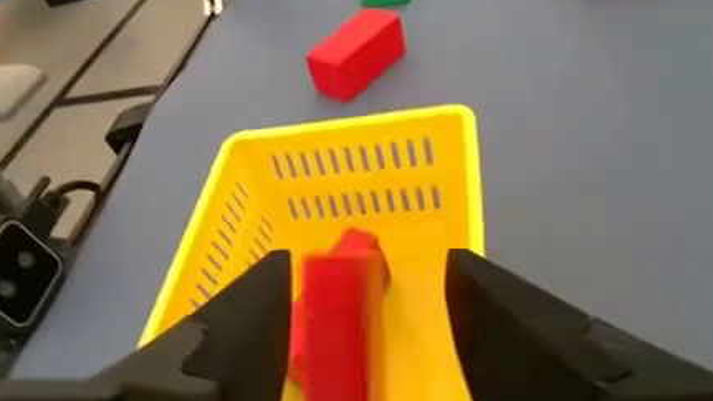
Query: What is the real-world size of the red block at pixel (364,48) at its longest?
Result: 6.8 cm
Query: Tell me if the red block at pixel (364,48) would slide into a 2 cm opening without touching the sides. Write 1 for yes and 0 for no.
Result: 0
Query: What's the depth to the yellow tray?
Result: 24.0 cm
